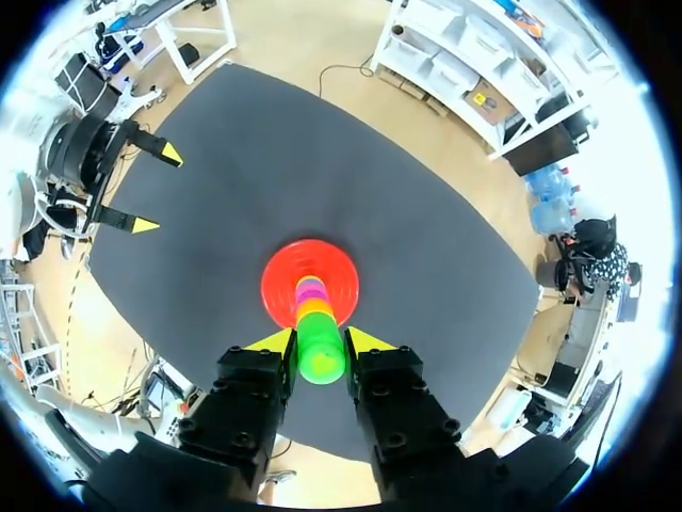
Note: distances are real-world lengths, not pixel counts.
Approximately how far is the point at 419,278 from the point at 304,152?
33.5cm

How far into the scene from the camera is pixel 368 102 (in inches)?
47.87

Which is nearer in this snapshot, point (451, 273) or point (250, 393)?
point (250, 393)

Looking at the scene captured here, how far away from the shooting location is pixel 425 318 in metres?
0.41

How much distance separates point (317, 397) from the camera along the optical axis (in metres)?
0.38

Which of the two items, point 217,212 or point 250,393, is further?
point 217,212

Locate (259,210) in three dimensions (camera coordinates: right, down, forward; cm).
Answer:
(-12.5, -7.0, 39.4)

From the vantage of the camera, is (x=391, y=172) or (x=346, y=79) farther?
(x=346, y=79)

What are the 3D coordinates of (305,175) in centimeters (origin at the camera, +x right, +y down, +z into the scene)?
(-4.3, -13.8, 40.7)

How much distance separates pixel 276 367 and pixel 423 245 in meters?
0.41

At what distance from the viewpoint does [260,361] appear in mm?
79

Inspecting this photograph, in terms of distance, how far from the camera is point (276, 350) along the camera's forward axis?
91 millimetres

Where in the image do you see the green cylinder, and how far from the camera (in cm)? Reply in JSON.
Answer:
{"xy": [320, 349], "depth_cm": 10.1}

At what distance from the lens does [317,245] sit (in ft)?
1.24

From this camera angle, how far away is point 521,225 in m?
1.24

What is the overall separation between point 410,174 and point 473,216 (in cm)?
18.2

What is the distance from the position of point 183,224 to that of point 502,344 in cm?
81.1

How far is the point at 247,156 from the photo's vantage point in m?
0.40
